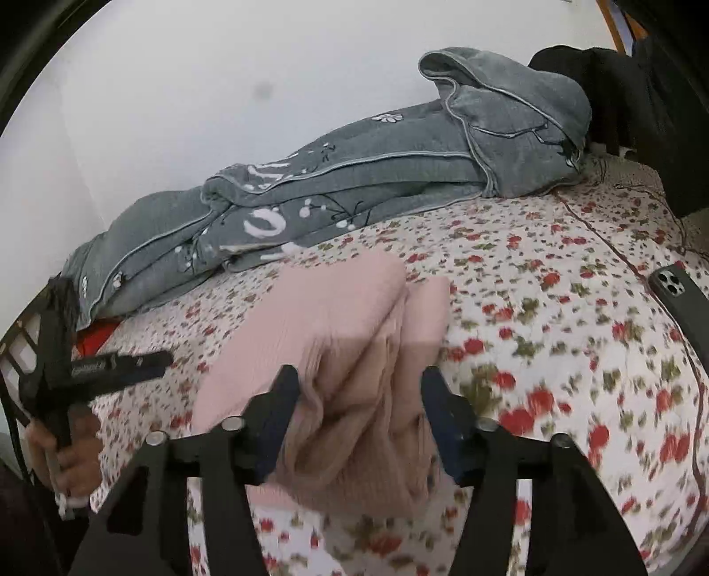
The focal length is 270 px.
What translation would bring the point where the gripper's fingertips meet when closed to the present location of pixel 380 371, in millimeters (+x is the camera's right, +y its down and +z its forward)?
(11, 4, 28)

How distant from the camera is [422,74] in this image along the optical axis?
0.449 m

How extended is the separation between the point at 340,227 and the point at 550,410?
1.564ft

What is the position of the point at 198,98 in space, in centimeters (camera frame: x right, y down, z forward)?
(-54.8, -69.2, 60.9)

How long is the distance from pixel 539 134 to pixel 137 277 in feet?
3.299

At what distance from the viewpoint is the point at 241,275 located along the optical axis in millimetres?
573

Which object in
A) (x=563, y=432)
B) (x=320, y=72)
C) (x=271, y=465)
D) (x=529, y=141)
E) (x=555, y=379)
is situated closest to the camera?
(x=271, y=465)

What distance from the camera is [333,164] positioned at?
49.4cm

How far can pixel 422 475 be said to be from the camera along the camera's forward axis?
139 millimetres

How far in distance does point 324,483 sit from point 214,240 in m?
0.577

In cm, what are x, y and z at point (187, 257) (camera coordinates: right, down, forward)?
(-42.8, -11.2, 57.8)

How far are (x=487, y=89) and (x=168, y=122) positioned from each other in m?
1.005

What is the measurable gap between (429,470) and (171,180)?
1123mm

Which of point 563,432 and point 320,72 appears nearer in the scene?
point 563,432

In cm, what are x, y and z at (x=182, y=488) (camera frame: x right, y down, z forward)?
(-5.1, 5.4, 5.3)

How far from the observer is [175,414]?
0.259m

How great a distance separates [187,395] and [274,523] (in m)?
0.215

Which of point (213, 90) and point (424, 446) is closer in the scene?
point (424, 446)

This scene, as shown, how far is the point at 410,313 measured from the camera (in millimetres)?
212

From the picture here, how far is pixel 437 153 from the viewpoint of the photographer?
0.439 meters

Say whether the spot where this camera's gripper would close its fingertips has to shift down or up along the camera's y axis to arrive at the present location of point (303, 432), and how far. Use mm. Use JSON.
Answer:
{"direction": "down", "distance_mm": 29}

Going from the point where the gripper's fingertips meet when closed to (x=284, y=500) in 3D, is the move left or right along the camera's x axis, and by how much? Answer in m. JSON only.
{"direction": "left", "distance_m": 0.054}

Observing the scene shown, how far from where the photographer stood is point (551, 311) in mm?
200

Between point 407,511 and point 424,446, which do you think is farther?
point 424,446

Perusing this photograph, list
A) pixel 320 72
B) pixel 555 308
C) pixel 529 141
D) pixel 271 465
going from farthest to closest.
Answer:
pixel 320 72, pixel 529 141, pixel 555 308, pixel 271 465

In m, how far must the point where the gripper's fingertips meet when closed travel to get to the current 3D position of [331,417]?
0.036

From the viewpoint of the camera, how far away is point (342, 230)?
20.78 inches
